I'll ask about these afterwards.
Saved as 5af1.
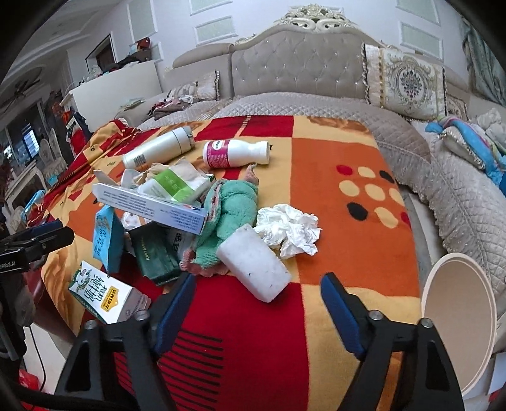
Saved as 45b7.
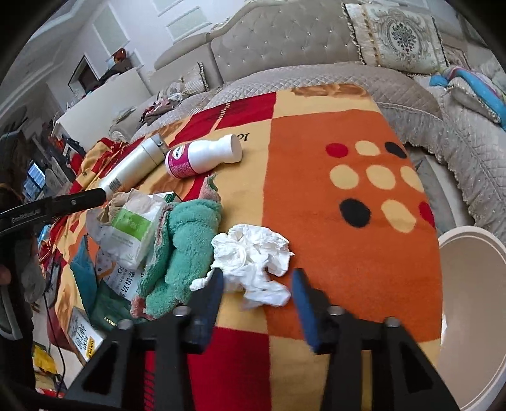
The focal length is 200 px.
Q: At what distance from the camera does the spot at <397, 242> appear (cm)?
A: 12.6 centimeters
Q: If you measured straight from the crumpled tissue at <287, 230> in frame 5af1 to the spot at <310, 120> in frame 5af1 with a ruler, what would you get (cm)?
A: 43.1 centimeters
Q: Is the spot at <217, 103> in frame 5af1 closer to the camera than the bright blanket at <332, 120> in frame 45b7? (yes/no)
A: no
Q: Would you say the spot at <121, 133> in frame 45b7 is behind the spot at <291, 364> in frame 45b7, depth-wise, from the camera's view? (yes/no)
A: yes
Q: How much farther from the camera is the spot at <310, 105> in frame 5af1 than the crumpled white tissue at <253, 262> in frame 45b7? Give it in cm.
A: 81.2 centimeters
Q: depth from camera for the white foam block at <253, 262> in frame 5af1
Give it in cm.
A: 13.9 centimeters
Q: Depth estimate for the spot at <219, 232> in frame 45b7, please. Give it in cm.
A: 19.7 centimeters
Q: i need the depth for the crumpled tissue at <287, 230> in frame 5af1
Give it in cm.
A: 17.9 centimeters
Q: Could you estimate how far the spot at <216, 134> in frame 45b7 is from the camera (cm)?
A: 34.7 centimeters
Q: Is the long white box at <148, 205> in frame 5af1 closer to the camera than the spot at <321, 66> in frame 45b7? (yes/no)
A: yes
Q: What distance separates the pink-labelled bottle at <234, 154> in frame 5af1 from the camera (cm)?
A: 30.2 centimeters
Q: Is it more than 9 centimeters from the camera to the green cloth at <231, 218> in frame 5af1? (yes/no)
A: yes
